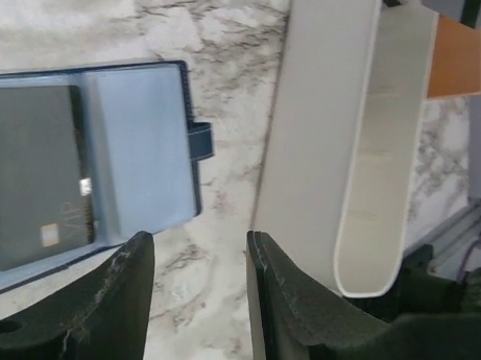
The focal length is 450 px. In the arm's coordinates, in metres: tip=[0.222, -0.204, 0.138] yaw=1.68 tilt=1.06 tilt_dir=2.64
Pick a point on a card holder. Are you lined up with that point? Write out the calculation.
Card holder: pixel (123, 193)
Going straight down, the gripper lands at: (50, 209)
Gap right in the image ~ 0.041 m
Gap up in the image ~ 0.006 m
Image right, in the arm's axes = (cos(yaw), sin(yaw)) = (cos(1.68), sin(1.68)) = (-0.109, 0.994)
Image up, in the arm's axes = (-sin(yaw), cos(yaw)) = (-0.994, -0.109)
Move = gap right * image right + gap up * image up = 0.041 * (-0.109, 0.994) + 0.006 * (-0.994, -0.109) = (-0.010, 0.040) m
New position = tip + move = (0.222, -0.204) + (-0.010, 0.040) = (0.212, -0.164) m
Length of the move = sqrt((-0.010)**2 + 0.040**2) = 0.041 m
Lined up (within 0.02 m)? 0.041 >= 0.02, so no
